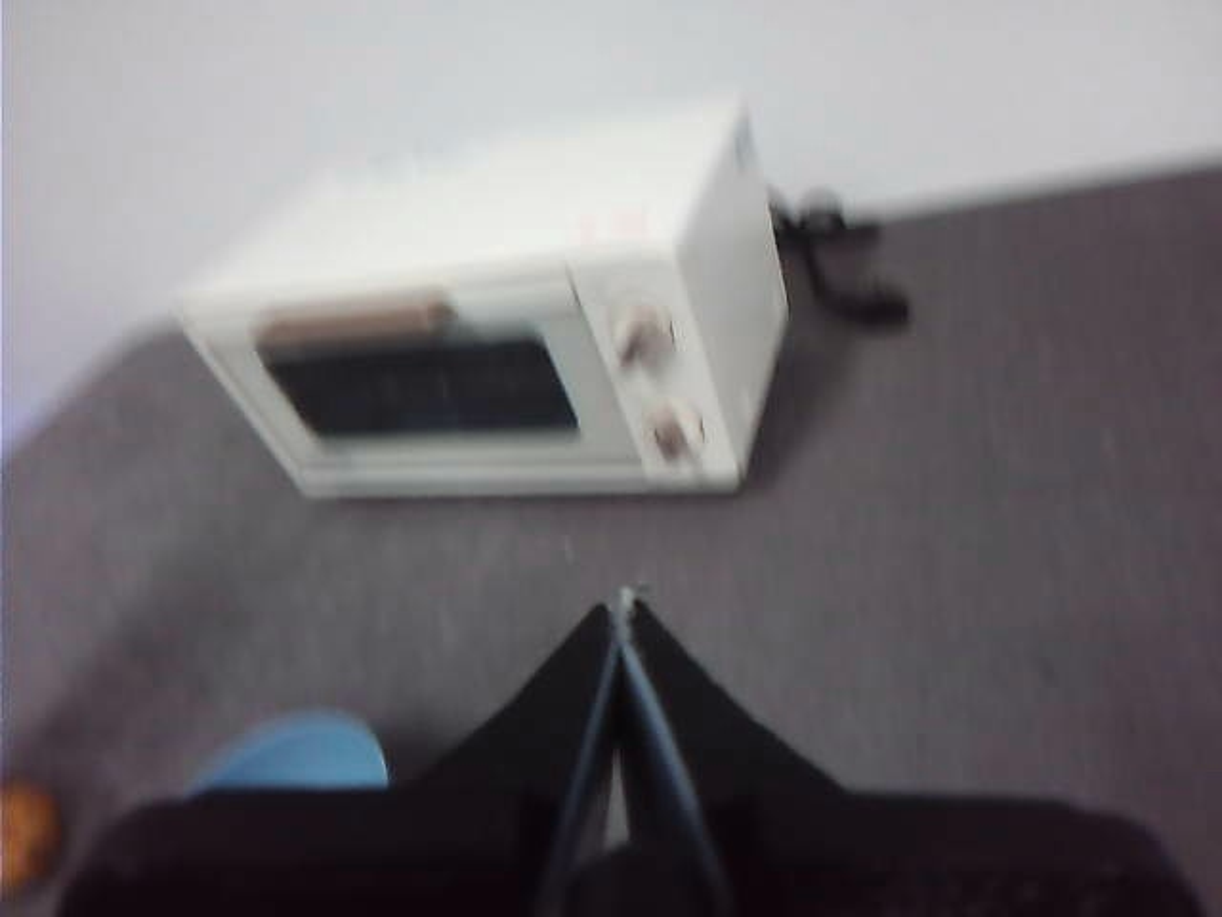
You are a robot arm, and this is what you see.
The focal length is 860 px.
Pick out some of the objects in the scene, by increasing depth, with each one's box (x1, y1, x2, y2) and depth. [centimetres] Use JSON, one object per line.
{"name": "blue bowl", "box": [189, 713, 390, 795], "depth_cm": 46.2}
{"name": "white toaster oven", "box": [181, 103, 787, 497], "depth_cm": 47.8}
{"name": "orange object", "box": [0, 781, 61, 900], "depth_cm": 48.8}
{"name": "black cable", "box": [771, 199, 911, 329], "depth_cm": 67.5}

